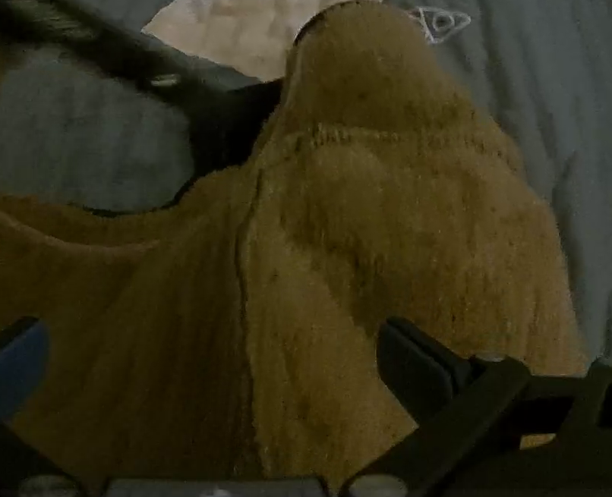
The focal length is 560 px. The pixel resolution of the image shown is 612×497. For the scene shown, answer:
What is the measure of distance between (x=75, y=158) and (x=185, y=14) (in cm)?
16.7

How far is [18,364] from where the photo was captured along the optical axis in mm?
102

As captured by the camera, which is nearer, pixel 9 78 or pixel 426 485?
pixel 426 485

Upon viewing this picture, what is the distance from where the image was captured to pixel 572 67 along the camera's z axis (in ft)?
1.175

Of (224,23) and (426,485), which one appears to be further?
(224,23)

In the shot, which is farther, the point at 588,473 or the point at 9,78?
the point at 9,78

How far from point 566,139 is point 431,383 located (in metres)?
0.281

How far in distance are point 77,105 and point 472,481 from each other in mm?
426

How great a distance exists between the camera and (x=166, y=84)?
0.218 m

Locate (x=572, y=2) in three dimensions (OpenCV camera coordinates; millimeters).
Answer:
(225, -189, 390)

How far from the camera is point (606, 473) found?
0.060m

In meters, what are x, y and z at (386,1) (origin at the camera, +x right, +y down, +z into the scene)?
(0.070, -0.194, 0.418)

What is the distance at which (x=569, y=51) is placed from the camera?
366mm

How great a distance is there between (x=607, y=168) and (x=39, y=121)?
0.419m

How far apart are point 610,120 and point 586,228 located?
89 mm

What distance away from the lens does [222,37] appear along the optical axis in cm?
42.6

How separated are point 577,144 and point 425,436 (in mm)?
312

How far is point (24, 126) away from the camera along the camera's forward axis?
40.7 cm

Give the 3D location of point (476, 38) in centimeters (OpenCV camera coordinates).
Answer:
(13.1, -15.1, 38.4)

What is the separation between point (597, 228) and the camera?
0.299 m

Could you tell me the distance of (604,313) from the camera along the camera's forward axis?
275 mm
